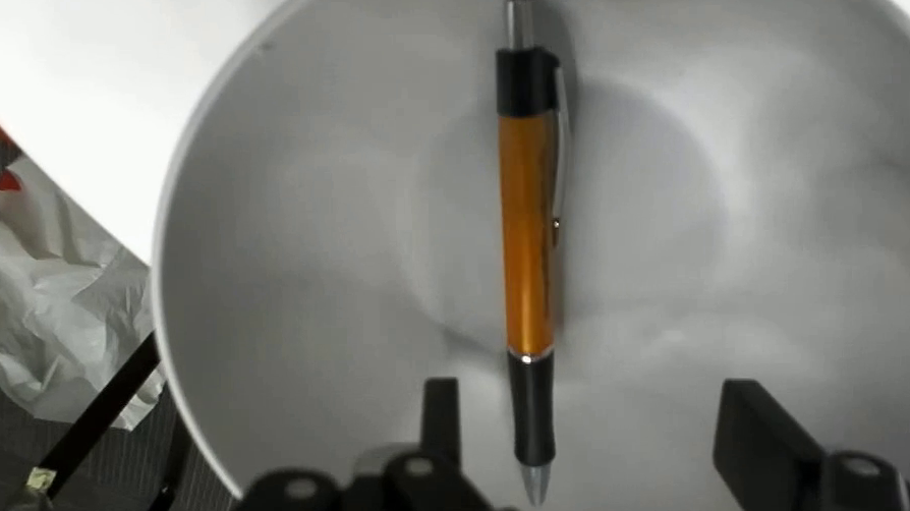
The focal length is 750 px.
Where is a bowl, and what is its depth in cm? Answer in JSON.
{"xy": [302, 225], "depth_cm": 18.2}
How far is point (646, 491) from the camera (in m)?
0.212
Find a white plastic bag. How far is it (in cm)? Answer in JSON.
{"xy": [59, 305], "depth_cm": 84.7}
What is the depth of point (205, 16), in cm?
18.7
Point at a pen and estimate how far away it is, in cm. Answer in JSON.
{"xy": [526, 235], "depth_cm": 18.8}
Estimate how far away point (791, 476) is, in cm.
13.1
